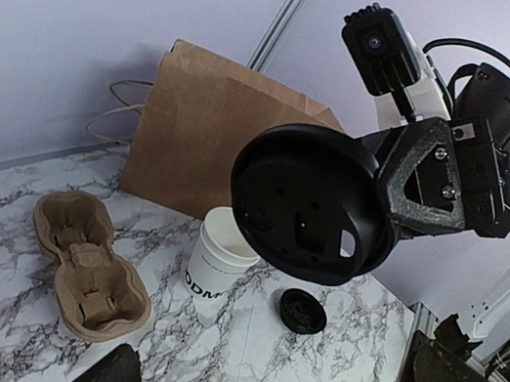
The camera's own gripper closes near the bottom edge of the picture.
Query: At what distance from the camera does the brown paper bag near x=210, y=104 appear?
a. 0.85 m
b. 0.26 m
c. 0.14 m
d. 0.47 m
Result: d
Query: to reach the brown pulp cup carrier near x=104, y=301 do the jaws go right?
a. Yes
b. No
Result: b
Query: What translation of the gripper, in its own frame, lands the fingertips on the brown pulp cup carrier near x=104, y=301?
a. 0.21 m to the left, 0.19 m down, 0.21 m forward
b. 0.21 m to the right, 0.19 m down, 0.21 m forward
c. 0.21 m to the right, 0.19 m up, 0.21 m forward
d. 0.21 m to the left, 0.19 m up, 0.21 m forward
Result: a
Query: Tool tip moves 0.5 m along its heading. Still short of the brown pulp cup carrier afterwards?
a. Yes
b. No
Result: b
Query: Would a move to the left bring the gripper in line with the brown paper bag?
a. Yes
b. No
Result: a
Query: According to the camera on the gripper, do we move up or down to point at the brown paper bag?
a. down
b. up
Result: b
